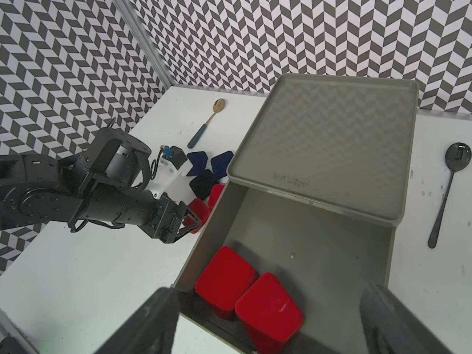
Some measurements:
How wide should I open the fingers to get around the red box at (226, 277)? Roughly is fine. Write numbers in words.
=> Five centimetres
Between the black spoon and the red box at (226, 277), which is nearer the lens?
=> The red box
